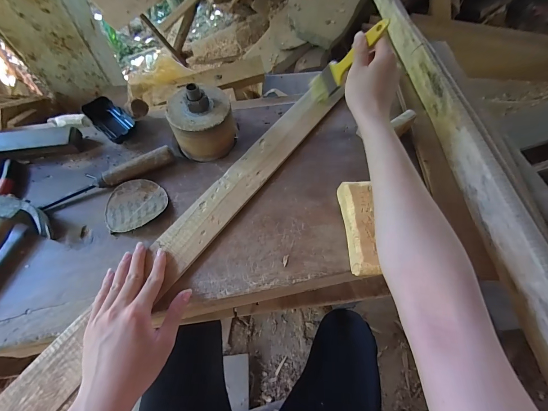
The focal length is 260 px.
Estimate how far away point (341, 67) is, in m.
0.429
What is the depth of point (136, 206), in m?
0.398
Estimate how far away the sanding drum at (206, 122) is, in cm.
42.7
